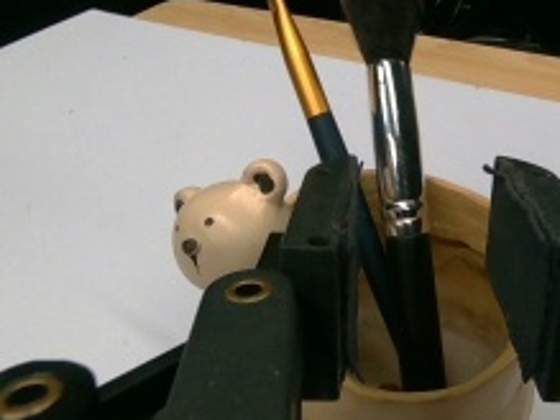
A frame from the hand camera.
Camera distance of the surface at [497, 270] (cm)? 9.5 cm
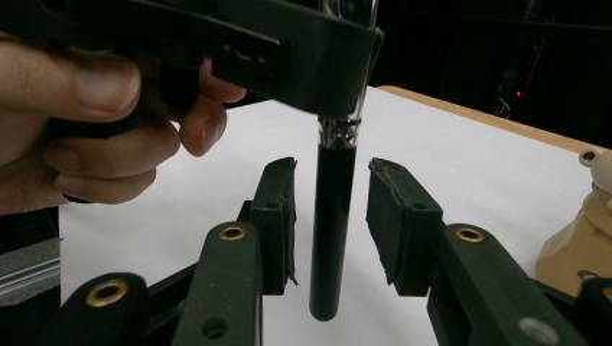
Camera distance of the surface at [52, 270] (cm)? 115.1 cm
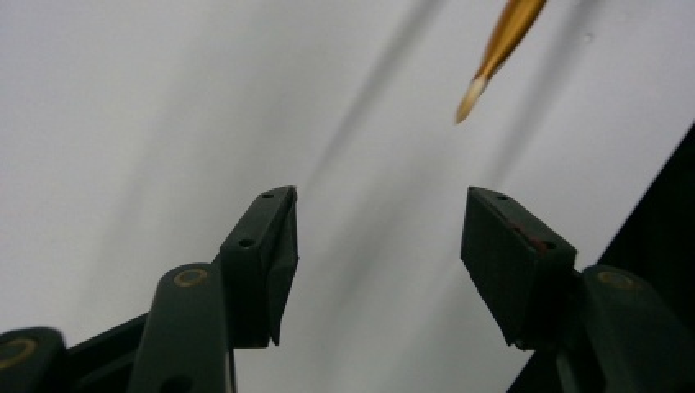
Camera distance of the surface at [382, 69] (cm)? 15.4 cm
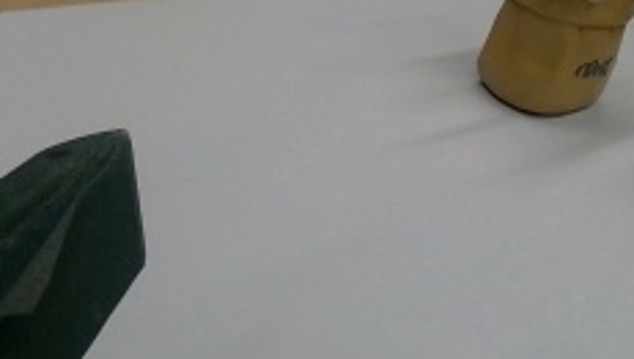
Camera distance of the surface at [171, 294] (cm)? 21.4 cm
